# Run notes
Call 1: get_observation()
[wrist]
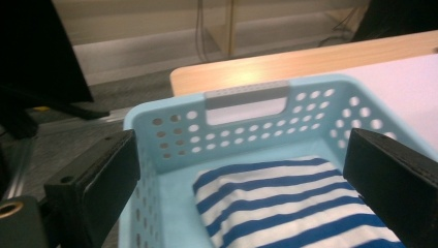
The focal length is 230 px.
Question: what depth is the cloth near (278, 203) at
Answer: approx. 0.181 metres

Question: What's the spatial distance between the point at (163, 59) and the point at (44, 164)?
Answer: approx. 0.898 metres

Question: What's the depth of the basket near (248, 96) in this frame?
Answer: approx. 0.202 metres

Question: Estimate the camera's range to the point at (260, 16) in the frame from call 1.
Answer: approx. 1.404 metres

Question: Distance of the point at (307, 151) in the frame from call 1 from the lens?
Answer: approx. 0.253 metres

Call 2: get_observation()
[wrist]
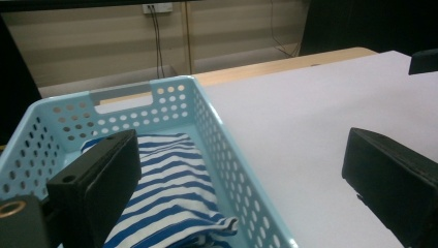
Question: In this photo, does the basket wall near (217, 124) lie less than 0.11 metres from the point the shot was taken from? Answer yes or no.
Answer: no

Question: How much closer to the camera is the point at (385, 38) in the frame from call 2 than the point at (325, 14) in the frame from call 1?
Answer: 0.572 metres

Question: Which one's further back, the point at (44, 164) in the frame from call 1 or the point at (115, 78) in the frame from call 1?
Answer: the point at (115, 78) in the frame from call 1

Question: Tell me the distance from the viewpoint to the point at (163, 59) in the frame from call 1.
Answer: approx. 1.505 metres

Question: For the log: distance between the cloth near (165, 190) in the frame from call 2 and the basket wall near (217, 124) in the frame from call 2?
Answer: approx. 0.088 metres

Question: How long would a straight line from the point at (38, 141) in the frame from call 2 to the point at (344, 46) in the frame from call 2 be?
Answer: approx. 1.631 metres

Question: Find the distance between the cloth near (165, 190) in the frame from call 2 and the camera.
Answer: approx. 0.207 metres

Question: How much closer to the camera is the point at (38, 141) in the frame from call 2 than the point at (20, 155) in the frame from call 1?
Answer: 0.758 metres

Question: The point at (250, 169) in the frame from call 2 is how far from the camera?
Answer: approx. 0.195 metres

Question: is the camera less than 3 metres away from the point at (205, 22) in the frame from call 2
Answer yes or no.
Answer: yes

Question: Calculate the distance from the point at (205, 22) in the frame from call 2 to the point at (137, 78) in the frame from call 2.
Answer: approx. 0.576 metres

